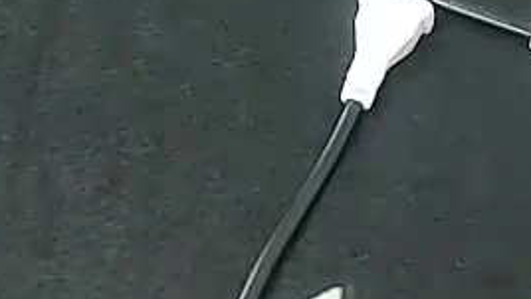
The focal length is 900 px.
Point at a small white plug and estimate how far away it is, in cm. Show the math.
Position in the image: (393, 18)
Opposite edges: (356, 29), (416, 40)
Size in pixels = sqrt((416 - 356)**2 + (40 - 29)**2) = 61 px
Real size ~ 1.9 cm
Depth = focal length * real size / size in pixels = 900 * 1.9 / 61 = 28.0 cm
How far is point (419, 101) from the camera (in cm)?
26.9
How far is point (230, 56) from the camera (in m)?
0.276
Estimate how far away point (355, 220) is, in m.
0.247
